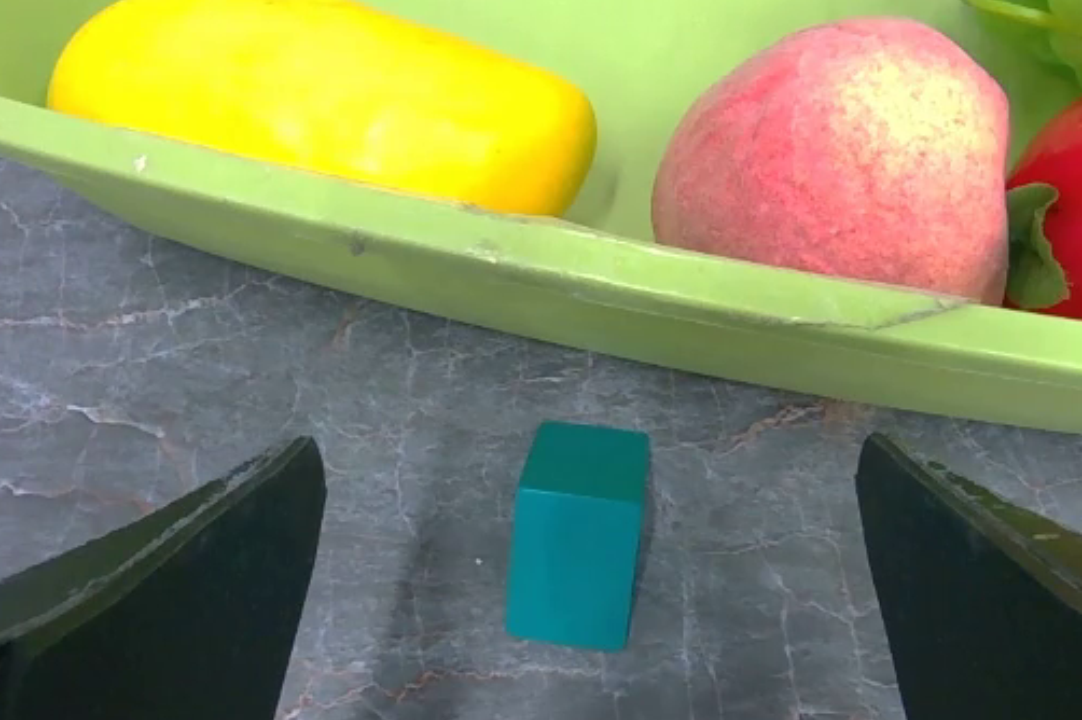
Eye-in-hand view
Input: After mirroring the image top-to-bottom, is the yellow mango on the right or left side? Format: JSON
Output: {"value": "left"}
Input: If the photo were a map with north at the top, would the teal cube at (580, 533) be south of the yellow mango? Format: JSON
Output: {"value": "yes"}
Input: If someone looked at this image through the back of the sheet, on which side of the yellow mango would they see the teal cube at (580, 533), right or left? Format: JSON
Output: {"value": "left"}
